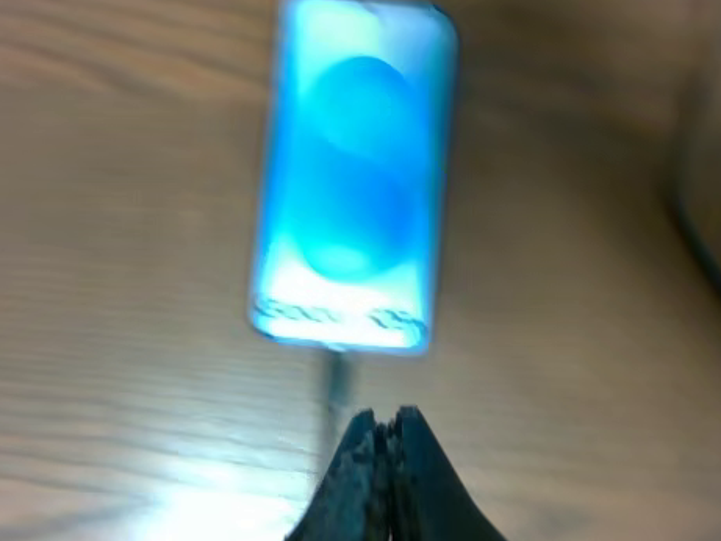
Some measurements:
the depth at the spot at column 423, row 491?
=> 6.7 cm
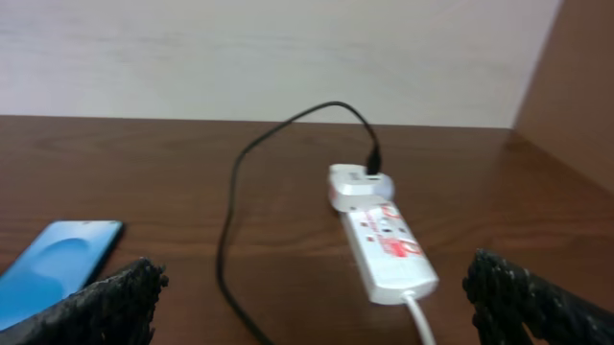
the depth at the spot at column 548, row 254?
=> 35.2 cm
